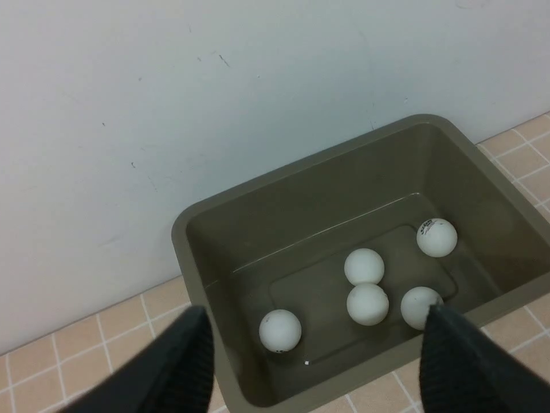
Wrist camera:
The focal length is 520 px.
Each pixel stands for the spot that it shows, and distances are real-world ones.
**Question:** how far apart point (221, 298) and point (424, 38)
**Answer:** 30.8 centimeters or so.

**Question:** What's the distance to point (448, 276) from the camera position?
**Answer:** Around 52.3 centimeters.

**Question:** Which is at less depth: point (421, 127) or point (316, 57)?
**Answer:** That would be point (316, 57).

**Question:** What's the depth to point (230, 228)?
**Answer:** 52.4 centimeters.

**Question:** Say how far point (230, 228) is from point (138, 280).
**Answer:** ~12.0 centimeters

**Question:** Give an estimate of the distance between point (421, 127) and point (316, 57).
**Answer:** Just about 15.6 centimeters.

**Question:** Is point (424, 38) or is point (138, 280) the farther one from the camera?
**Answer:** Point (138, 280) is deeper.

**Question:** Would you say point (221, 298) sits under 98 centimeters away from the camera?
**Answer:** Yes.

